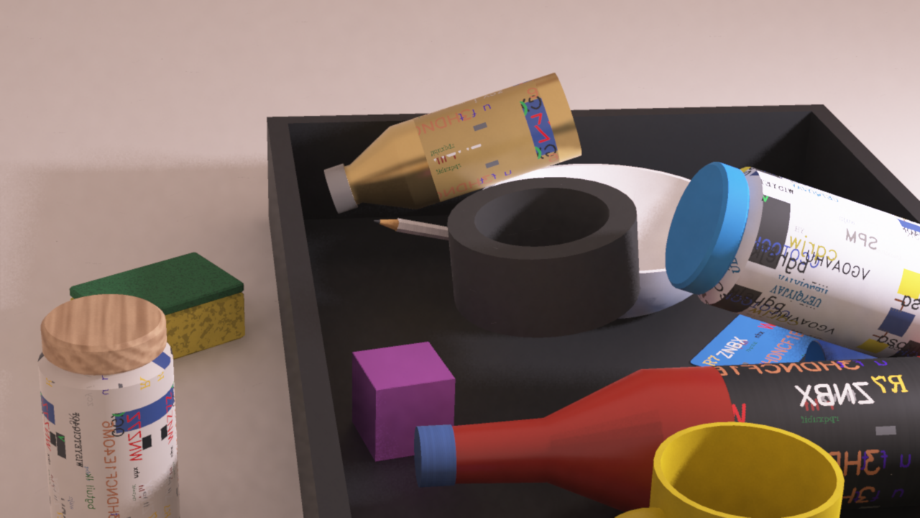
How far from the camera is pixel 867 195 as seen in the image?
1121mm

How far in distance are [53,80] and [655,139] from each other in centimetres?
54.8

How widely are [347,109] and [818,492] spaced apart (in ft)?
2.405

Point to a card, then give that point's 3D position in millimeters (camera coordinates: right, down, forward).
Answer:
[753, 344], at (179, 52, 1041)

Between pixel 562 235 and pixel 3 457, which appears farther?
pixel 562 235

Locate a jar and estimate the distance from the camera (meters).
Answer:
[798,260], 0.856 meters

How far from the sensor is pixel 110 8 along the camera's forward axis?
5.416ft

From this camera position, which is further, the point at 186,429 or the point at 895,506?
the point at 186,429

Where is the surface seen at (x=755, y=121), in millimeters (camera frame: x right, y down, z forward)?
(210, -97, 1215)

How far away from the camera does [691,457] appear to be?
77.6cm

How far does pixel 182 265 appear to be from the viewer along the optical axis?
1.041 metres

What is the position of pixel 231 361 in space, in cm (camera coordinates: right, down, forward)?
(-13.5, 6.1, 101.0)

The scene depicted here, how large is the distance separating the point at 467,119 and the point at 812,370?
0.325 meters

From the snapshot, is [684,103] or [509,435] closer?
[509,435]

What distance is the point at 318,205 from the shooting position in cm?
119.2

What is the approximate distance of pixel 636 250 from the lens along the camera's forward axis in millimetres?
950

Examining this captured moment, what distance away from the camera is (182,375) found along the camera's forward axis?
993 millimetres

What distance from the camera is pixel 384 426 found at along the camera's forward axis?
900 millimetres

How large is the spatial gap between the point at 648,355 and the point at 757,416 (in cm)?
19.9
